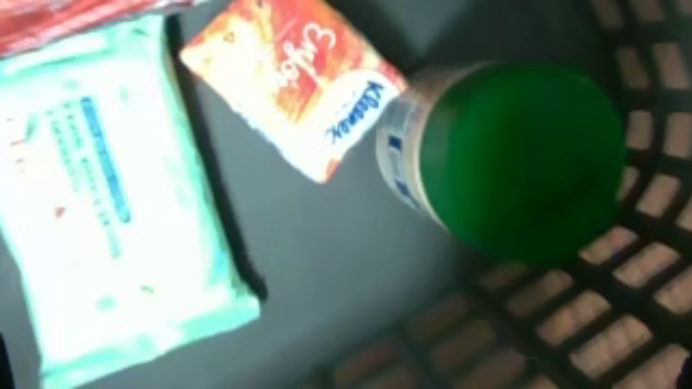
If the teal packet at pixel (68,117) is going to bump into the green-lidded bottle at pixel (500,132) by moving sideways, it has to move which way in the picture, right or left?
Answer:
Right
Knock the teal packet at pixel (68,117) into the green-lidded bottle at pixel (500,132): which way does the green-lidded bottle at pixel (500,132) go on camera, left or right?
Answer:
Right
